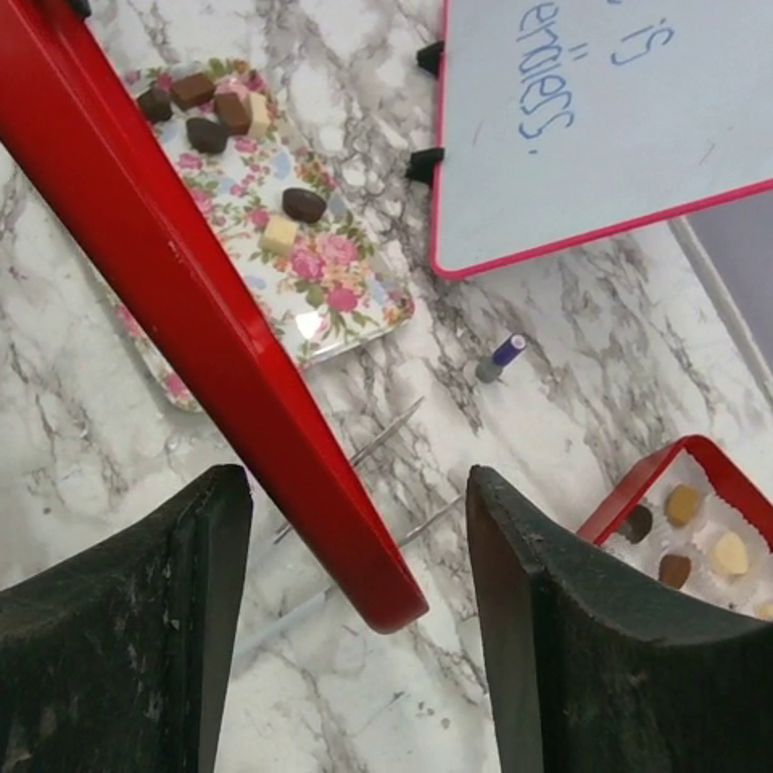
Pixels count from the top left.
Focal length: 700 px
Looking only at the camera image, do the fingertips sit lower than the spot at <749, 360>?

yes

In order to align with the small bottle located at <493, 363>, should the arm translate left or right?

right

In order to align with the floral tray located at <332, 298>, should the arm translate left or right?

left

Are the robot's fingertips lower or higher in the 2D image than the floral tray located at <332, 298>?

lower

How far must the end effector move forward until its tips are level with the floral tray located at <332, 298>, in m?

around 0.330m

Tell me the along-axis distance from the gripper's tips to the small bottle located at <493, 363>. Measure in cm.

around 28.9cm

